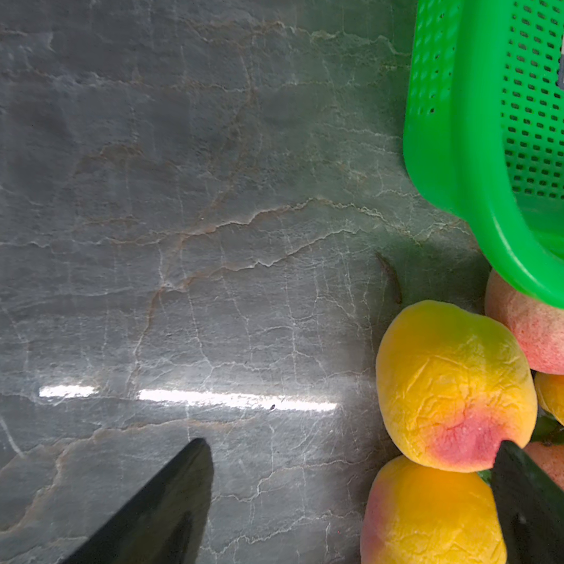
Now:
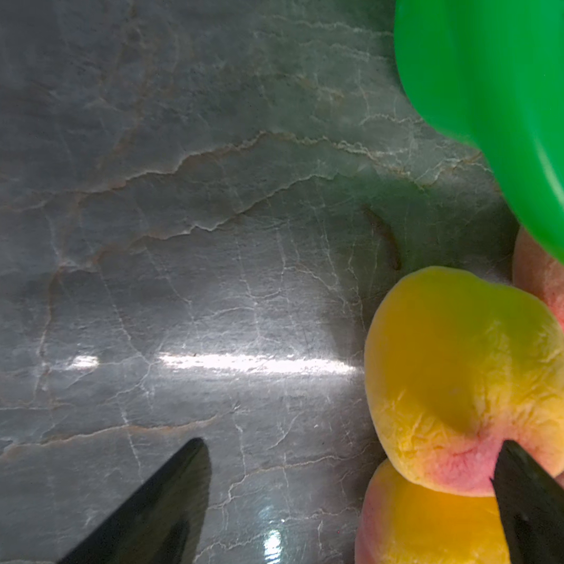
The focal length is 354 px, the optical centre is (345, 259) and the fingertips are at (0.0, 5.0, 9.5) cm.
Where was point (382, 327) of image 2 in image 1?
[390, 341]
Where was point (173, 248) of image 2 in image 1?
[240, 278]
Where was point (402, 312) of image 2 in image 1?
[406, 329]
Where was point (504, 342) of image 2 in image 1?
[480, 349]
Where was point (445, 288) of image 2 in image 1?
[436, 313]
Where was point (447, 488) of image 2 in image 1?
[441, 463]
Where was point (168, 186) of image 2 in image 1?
[243, 233]
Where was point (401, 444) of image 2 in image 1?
[408, 425]
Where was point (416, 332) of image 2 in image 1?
[417, 343]
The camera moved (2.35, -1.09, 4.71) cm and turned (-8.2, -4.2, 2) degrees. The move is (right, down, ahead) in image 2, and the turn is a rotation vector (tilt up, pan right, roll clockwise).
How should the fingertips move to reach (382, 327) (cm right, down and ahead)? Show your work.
In image 1: (390, 341)
Lens distortion: small
With the camera's turn undone = (390, 341) rotated by (8.2, 4.2, -2) degrees = (417, 288)
Disparity in y = 288 - 327 = -39 px
Pixels from centre = 288 - 259 = 29 px
Depth = (focal length · move down - pixels from centre · move ahead) / disparity = (354 · (-1.09) - 29 · 4.71) / (-39) = (-385.86 - 136.59) / (-39) = -522.45 / (-39) = 13.4 cm
Right of the camera ≈ 1.4 cm
Down from the camera ≈ 2.4 cm
Offset = (right, down, depth) - fingertips = (1.4, 2.4, 13.4) - (0.0, 5.0, 9.5) = (1.4, -2.6, 3.9) cm
Between the fingers? no
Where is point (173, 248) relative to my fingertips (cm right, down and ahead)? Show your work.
In image 1: (240, 278)
Lens distortion: small
With the camera's turn undone = (240, 278) rotated by (8.2, 4.2, -2) degrees = (267, 230)
Disparity in x = 267 - 173 = 94 px
Pixels from centre = 267 - 345 = -78 px
Depth = (focal length · move right - pixels from centre · move ahead) / disparity = (354 · 2.35 - (-78) · 4.71) / 94 = (831.9 - (-367.38)) / 94 = 1199.28 / 94 = 12.8 cm
Right of the camera = (x - centre x) · depth / focal length = (173 - 345) · 12.8 / 354 = -6.2 cm
Down from the camera = (y - centre y) · depth / focal length = (248 - 259) · 12.8 / 354 = -0.4 cm
Offset = (right, down, depth) - fingertips = (-6.2, -0.4, 12.8) - (0.0, 5.0, 9.5) = (-6.2, -5.4, 3.3) cm
Between the fingers? no
